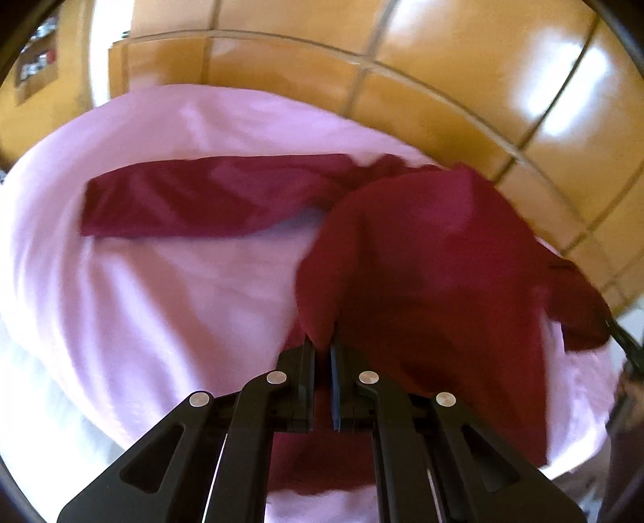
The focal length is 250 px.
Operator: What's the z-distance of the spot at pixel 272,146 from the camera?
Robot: 30.4 cm
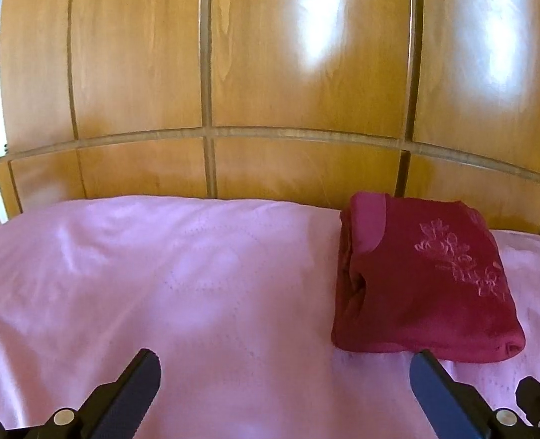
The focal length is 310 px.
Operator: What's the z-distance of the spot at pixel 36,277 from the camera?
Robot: 38.0 cm
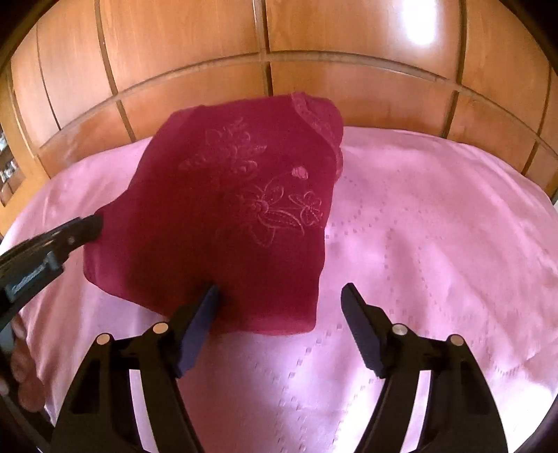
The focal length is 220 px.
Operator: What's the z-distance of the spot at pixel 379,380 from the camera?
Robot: 10.6 cm
